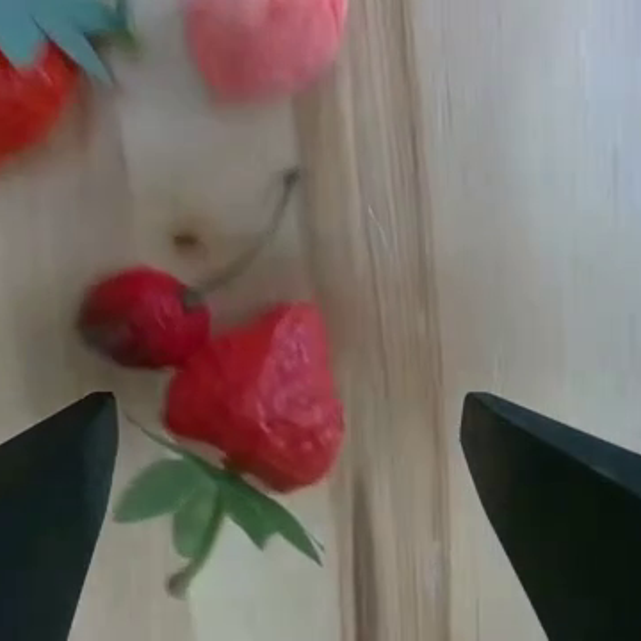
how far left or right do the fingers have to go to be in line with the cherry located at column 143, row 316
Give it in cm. It's 2.9 centimeters to the left.
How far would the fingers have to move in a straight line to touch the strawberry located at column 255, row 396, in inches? That's about 0.7 inches.
